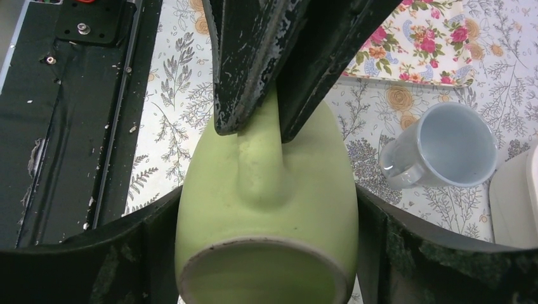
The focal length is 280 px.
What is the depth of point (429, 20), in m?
0.42
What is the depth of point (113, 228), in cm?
8.2
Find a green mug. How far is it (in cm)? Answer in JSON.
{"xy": [268, 232], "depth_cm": 7.4}
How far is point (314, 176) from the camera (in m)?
0.09
